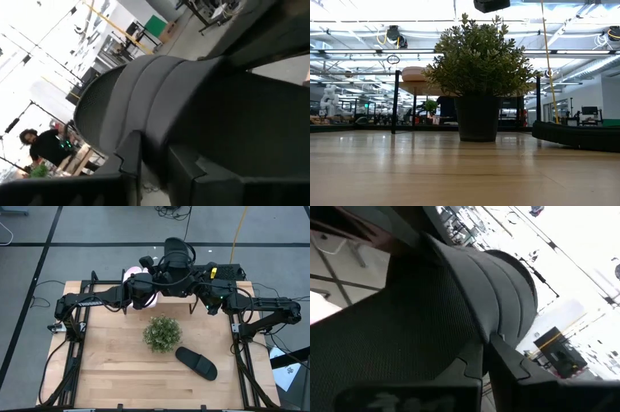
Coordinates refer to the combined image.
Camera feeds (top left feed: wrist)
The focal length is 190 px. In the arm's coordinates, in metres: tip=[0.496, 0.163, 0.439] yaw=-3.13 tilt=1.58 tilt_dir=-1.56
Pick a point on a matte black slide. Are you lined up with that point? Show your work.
Matte black slide: at (178, 97)
Spot straight below the gripper: (151, 137)
Error right in the picture ≈ 0.028 m
Error up in the picture ≈ -0.009 m (measured parallel to the ground, though from here the point appears above the landing spot)
Picture right, in the arm's axes = (cos(yaw), sin(yaw)) = (cos(-3.13), sin(-3.13)) = (-1.000, -0.012)
Picture up, in the arm's axes = (-sin(yaw), cos(yaw)) = (0.012, -1.000)
Move = error right * picture right + error up * picture up = 0.028 * (-1.000, -0.012) + (-0.009) * (0.012, -1.000) = (-0.028, 0.009) m
Target = tip + move = (0.496, 0.163) + (-0.028, 0.009) = (0.468, 0.172) m
Distance to move = sqrt((-0.028)^2 + 0.009^2) = 0.029 m
Lined up (within 0.02 m)? 0.029 >= 0.02, so no
